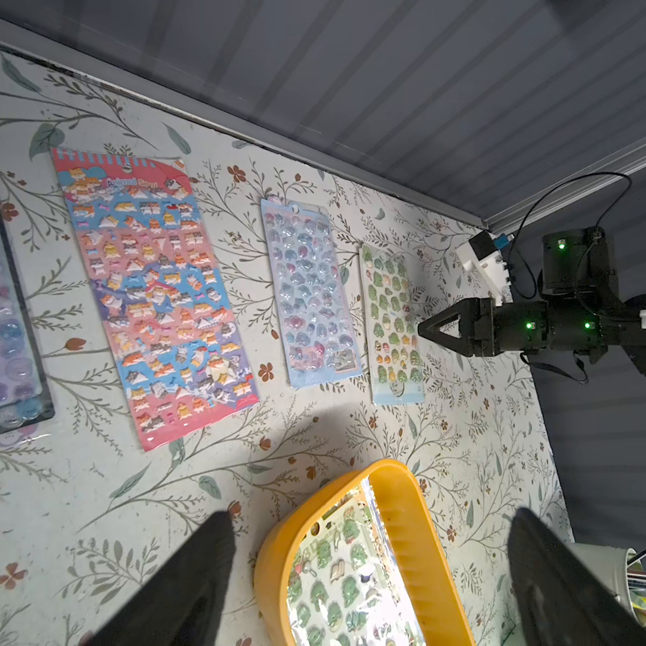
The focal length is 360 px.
gripper pushed 700 mm where it points... still short of the green sticker sheet at (393, 342)?
A) No
B) Yes
A
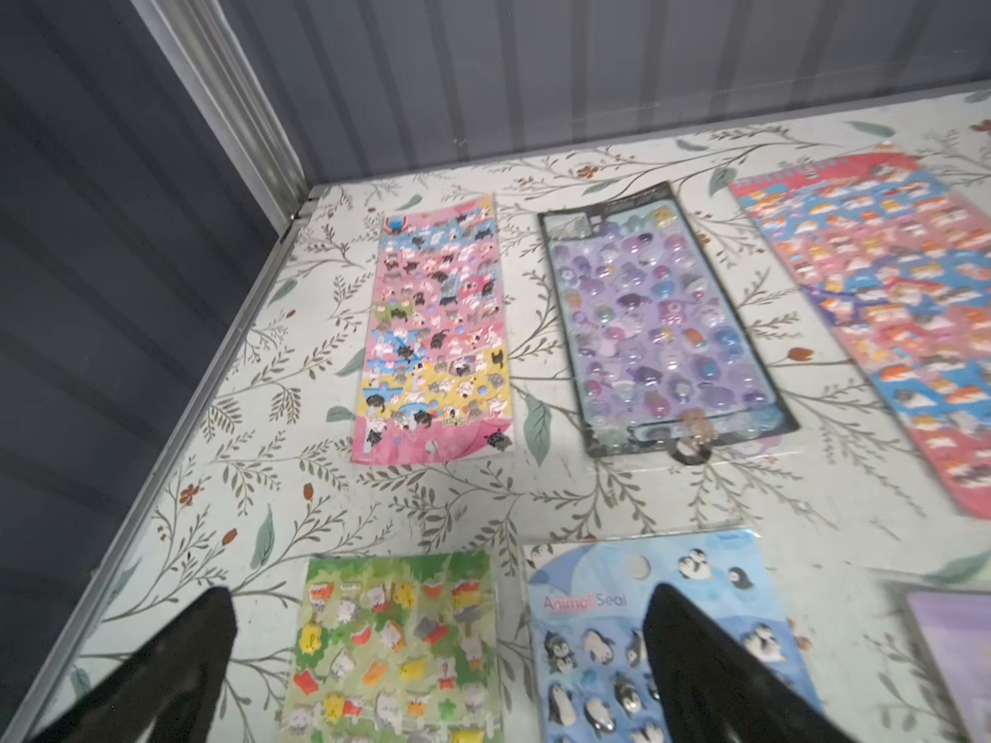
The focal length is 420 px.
gripper pushed 100 mm where it points... still short of the blue penguin sheet at (592, 581)?
A) Yes
B) No
B
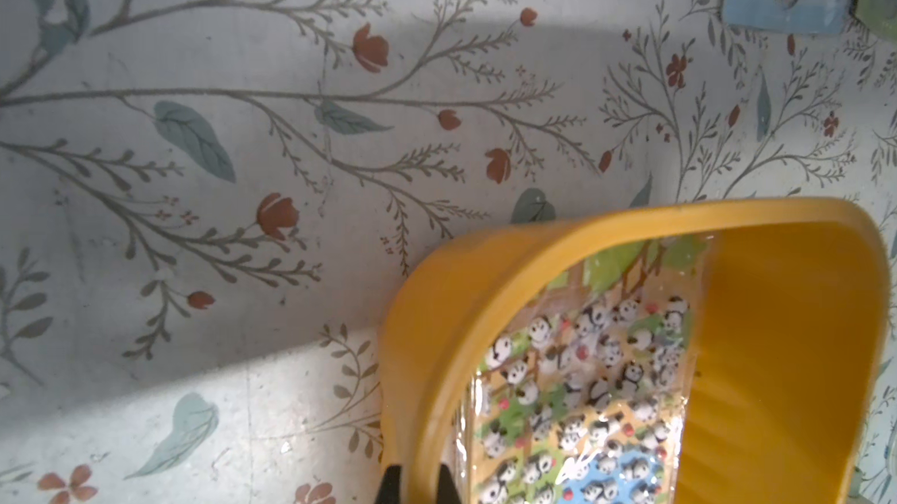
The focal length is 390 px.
gripper pushed 56 mm where it points... still short of the glossy panda sheet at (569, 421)?
A) No
B) Yes
A
